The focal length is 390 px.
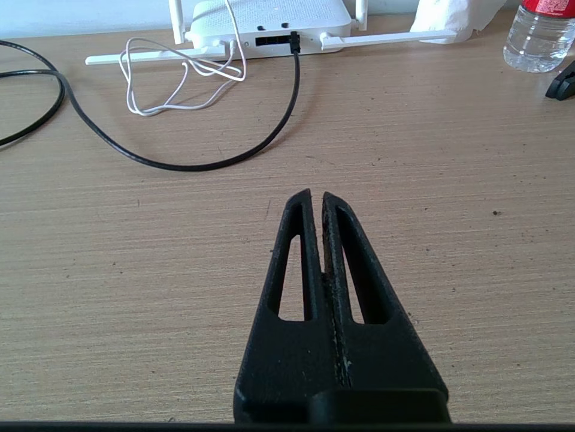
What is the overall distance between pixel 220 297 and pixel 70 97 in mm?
329

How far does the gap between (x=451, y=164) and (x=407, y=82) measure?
140mm

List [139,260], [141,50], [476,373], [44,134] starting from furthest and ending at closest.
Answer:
[141,50] → [44,134] → [139,260] → [476,373]

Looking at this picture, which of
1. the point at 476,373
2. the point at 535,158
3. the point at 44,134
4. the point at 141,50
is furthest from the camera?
the point at 141,50

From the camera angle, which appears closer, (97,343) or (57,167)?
(97,343)

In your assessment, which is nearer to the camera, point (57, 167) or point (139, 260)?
point (139, 260)

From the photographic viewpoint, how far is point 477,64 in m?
0.48

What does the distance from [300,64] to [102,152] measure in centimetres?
26.0

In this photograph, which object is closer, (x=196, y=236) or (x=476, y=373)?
(x=476, y=373)

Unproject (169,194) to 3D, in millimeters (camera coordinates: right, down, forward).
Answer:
(-109, -20, 357)

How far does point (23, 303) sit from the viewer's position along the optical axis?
11.49 inches

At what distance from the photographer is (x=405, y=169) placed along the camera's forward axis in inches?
14.39

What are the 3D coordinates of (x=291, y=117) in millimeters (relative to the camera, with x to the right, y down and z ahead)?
(4, -106, 421)

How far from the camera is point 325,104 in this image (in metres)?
0.43

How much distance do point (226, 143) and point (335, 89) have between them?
0.15m

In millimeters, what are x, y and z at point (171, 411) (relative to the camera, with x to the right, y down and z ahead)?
(-72, 121, 237)

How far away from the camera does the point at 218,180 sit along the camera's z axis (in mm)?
364

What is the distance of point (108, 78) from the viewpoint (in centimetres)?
48.7

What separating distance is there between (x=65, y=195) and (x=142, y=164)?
76 millimetres

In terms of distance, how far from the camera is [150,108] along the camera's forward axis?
1.444ft

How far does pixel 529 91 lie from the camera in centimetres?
43.6

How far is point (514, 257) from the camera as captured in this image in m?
0.30

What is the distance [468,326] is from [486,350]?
1.8 cm
